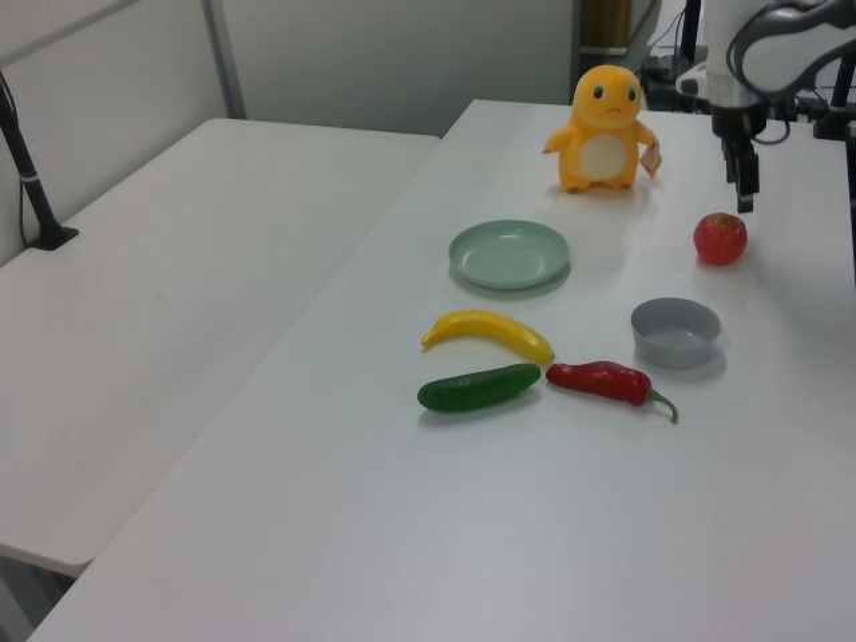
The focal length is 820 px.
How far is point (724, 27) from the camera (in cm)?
107.3
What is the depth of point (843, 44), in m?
0.932
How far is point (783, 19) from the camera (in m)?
0.971
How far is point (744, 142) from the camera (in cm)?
117.2
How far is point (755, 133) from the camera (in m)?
1.166
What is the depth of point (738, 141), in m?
1.172
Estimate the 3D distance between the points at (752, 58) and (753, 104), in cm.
18.1
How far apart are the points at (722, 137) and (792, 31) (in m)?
0.239
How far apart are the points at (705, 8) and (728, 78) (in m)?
0.098
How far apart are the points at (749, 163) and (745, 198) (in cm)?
6.7
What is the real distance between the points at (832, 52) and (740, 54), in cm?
10.5
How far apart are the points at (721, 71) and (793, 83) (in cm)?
14.6
